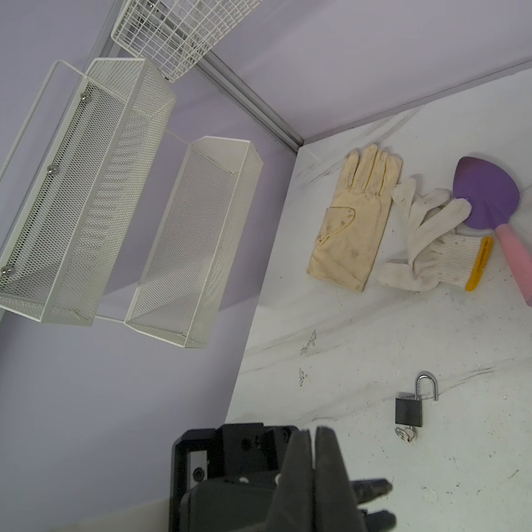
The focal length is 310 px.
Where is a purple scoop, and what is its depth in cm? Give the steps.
Pixel: (483, 185)
Opposite edges: (477, 228), (492, 163)
Span in the image = sqrt((492 - 477)**2 + (228 - 163)**2) = 67 px
Real span ~ 8.3 cm
Distance = focal length * real span / span in the image = 310 * 8.3 / 67 = 38.4 cm
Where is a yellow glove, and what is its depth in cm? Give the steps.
Pixel: (354, 222)
Opposite edges: (334, 283), (378, 150)
Span in the image = sqrt((378 - 334)**2 + (283 - 150)**2) = 140 px
Real span ~ 23.4 cm
Distance = focal length * real span / span in the image = 310 * 23.4 / 140 = 51.8 cm
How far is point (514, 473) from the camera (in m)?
0.308
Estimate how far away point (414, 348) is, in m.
0.414
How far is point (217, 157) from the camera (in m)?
0.574
